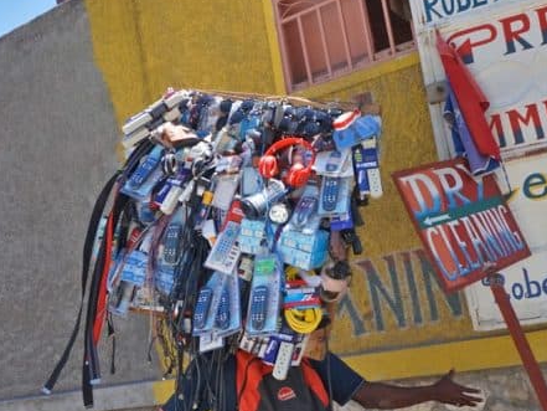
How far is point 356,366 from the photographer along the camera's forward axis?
5154mm

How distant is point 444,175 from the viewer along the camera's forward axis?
3.98 meters

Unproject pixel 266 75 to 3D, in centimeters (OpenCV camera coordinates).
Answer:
(-4, -81, 558)

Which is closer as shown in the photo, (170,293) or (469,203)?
(170,293)

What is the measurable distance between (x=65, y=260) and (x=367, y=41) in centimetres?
304

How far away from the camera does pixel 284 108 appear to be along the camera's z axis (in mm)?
3360

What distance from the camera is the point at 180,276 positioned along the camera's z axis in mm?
3246

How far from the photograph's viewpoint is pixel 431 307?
487 centimetres

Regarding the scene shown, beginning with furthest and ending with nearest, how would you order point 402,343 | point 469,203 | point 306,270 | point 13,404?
point 13,404 → point 402,343 → point 469,203 → point 306,270

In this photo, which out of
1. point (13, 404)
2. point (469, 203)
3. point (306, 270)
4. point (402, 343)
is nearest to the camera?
point (306, 270)

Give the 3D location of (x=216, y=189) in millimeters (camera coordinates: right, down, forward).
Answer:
(-201, -56, 3169)

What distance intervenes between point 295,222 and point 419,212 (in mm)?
819

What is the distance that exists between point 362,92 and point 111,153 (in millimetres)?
2257

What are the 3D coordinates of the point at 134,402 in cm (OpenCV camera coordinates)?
(-98, 140, 626)

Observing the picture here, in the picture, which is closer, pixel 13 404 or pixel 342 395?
pixel 342 395

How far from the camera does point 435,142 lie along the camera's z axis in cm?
462

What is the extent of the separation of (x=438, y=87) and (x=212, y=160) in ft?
5.60

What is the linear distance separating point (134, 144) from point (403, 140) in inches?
77.9

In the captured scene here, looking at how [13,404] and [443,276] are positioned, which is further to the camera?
[13,404]

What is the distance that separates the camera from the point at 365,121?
125 inches

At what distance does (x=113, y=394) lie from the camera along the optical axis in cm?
640

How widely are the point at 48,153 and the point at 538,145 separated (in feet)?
13.3

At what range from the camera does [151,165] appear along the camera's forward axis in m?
3.31
